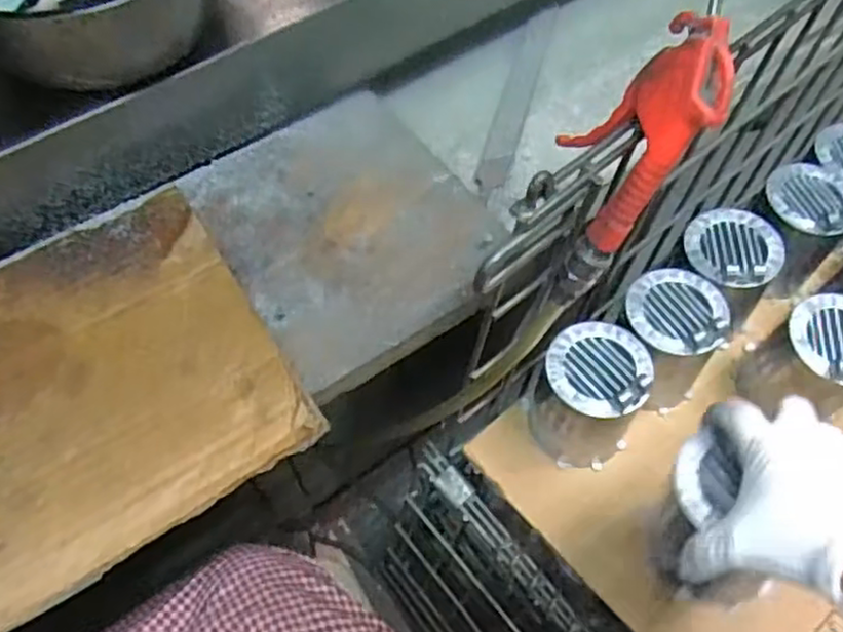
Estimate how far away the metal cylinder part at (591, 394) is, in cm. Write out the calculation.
Endpoints: (591, 321), (591, 467)
True size ≈ 12.9 cm
Apparent size = 467 - 321 = 146 px
Focal length ≈ 710 px
Distance from the camera = focal length · true size / apparent size = 710 · 12.9 / 146 = 62.7 cm
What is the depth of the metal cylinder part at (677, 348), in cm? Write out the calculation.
Endpoints: (668, 268), (668, 409)
True size ≈ 13.1 cm
Apparent size = 409 - 268 = 141 px
Distance from the camera = focal length · true size / apparent size = 710 · 13.1 / 141 = 66.0 cm
